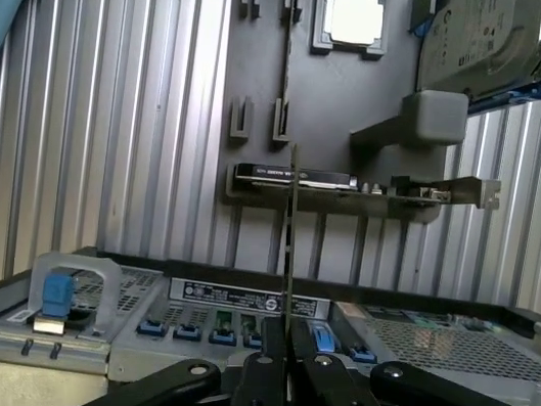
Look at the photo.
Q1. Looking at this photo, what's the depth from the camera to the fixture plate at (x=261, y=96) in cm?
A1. The camera is 36 cm from the fixture plate at (x=261, y=96).

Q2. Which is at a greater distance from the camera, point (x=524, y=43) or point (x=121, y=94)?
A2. Point (x=121, y=94) sits farther back.

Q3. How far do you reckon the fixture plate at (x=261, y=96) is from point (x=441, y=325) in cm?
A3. About 25 cm, straight-line.

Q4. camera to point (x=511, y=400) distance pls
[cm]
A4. The camera is 22 cm from point (x=511, y=400).

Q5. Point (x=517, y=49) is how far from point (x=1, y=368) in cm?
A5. 34 cm or so.

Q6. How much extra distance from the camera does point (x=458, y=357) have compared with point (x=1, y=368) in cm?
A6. Point (x=458, y=357) is farther by 7 cm.

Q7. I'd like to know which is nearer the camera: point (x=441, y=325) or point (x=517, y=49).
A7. Point (x=517, y=49), I think.

